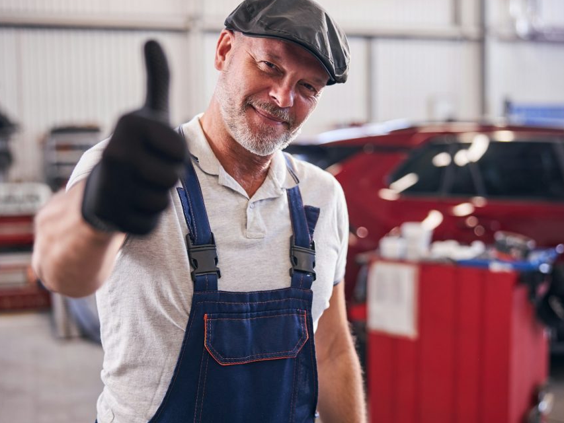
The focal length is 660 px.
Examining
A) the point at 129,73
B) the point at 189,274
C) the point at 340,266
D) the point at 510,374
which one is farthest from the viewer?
the point at 129,73

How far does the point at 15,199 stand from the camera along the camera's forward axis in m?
5.41

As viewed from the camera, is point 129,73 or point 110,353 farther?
point 129,73

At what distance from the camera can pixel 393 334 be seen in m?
3.34

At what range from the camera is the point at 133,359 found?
1.23m

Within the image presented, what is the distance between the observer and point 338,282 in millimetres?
1640

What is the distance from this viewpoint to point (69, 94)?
9.02m

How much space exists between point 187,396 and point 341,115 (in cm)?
940

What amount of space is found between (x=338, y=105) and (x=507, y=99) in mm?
2897

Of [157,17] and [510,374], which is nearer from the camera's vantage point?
[510,374]

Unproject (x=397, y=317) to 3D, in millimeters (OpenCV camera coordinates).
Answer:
(578, 530, 3325)

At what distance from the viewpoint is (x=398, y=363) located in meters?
3.33

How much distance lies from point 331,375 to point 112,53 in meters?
8.30

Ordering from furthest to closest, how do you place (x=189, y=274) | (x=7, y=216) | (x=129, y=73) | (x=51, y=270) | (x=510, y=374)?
(x=129, y=73) > (x=7, y=216) > (x=510, y=374) > (x=189, y=274) > (x=51, y=270)

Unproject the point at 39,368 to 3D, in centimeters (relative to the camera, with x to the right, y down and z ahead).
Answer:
(-178, 115, 487)

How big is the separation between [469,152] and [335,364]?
114 inches

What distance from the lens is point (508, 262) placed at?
311 centimetres

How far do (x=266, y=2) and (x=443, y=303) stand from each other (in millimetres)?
2200

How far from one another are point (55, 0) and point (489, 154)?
22.3 feet

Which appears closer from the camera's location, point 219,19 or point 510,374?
point 510,374

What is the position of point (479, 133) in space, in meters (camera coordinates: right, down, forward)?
(1.28, -0.51, 4.32)

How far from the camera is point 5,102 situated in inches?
345

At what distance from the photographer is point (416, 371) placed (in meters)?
3.27
